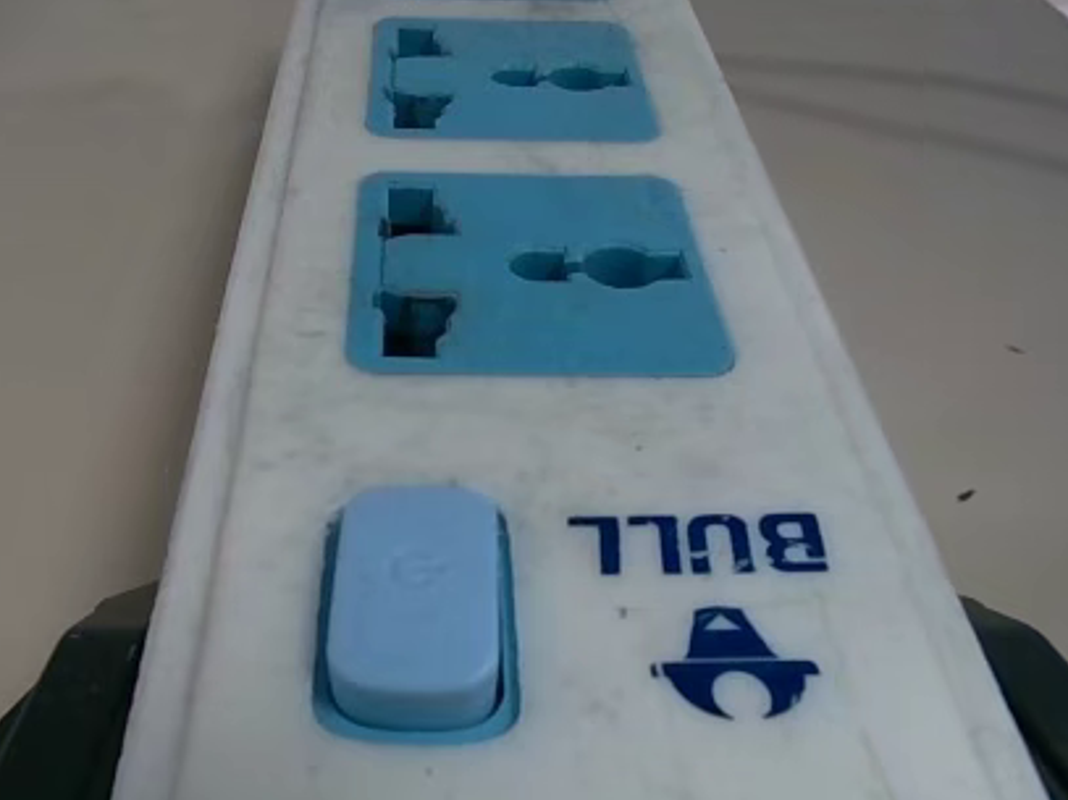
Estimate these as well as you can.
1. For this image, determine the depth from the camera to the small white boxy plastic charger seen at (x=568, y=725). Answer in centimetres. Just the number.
6.3
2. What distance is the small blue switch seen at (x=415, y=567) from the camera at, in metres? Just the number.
0.068
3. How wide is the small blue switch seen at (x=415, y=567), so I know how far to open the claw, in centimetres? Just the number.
1.1
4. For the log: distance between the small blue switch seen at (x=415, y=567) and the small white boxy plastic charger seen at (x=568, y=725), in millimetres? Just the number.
14
